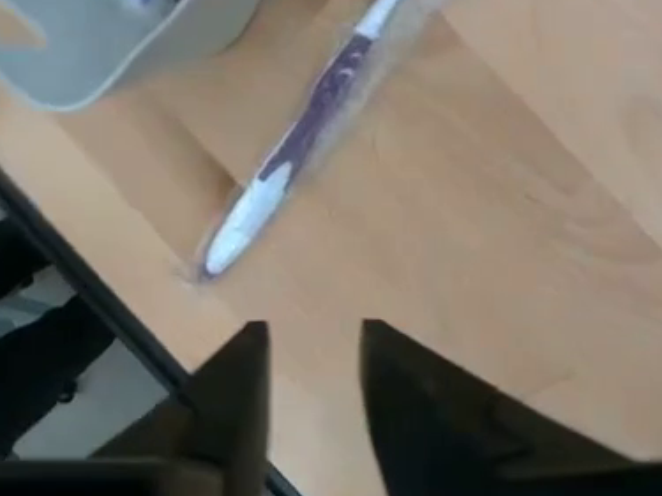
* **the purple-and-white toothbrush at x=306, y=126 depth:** 21.3 centimeters
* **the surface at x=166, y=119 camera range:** 23.3 centimeters
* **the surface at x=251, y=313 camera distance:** 25.2 centimeters
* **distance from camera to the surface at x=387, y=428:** 8.9 centimeters
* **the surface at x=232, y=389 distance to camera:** 7.3 centimeters
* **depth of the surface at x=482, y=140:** 19.8 centimeters
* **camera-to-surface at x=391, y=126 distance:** 20.6 centimeters
